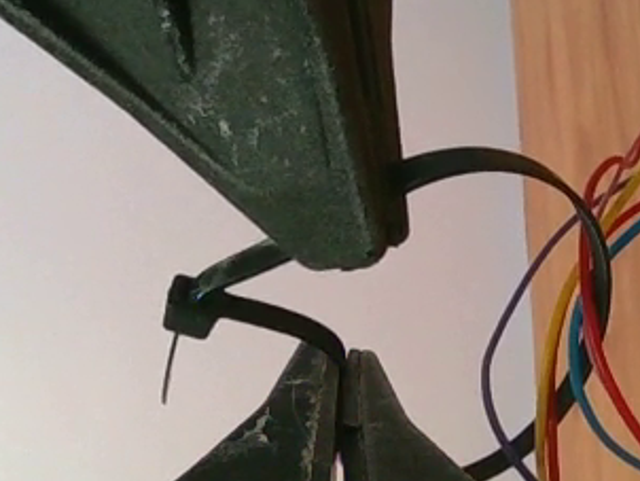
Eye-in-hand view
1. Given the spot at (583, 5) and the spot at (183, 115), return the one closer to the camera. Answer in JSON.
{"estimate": "spot at (183, 115)"}
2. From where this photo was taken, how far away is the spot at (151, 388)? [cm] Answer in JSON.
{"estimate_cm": 62.7}
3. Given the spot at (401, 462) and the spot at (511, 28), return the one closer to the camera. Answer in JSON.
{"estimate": "spot at (401, 462)"}
